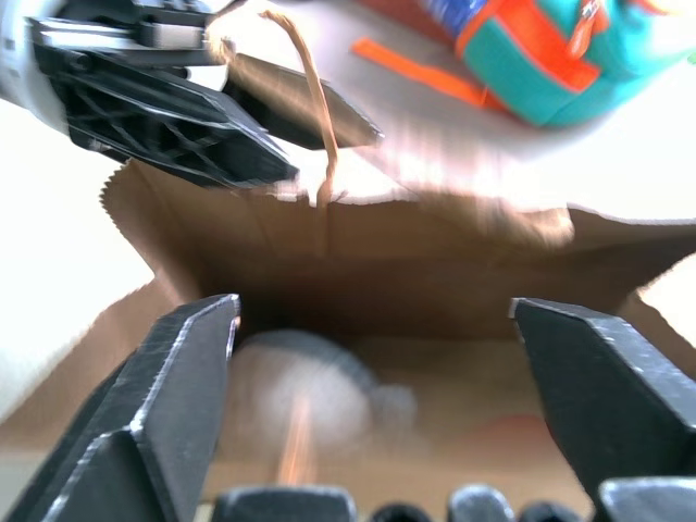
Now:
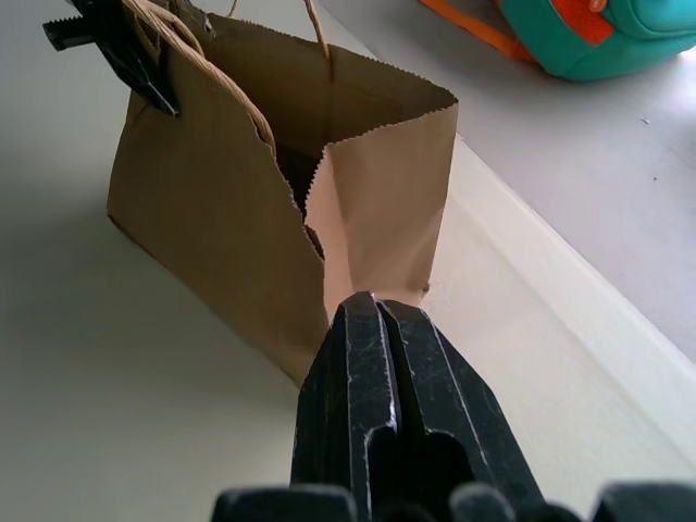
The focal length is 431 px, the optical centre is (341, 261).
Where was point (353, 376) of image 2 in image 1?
on the gripper
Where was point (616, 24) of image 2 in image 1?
[600, 68]
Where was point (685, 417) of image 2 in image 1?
out of view
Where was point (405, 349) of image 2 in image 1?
on the gripper
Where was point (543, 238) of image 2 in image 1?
hidden
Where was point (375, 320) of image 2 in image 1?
on the gripper
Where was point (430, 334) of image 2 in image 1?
on the gripper
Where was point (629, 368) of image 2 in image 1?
out of view
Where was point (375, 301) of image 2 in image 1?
on the gripper
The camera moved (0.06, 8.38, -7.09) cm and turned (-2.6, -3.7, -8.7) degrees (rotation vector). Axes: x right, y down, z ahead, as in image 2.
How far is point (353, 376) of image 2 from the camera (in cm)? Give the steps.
In image 1: it moves with the camera, so can't triangulate
Depth ≈ 6.3 cm
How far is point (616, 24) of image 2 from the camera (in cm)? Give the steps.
In image 1: (600, 68)
Lens distortion: small
Without the rotation = (600, 68) rotated by (2.6, 3.7, 8.7) degrees = (675, 81)
Shift in x = 675 − 616 = 59 px
Pixels from centre = 675 − 341 = 334 px
Depth = (focal length × move right − pixels from centre × move ahead) / shift = (431 × 0.06 − 334 × (-7.09)) / 59 = (25.86 − (-2368.06)) / 59 = 2393.92 / 59 = 40.6 cm
